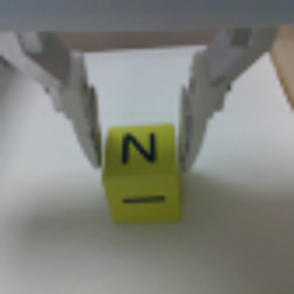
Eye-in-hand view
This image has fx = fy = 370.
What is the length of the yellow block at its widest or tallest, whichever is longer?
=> 0.047 metres
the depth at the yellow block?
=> 0.162 metres
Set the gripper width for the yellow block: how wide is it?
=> 0.032 metres
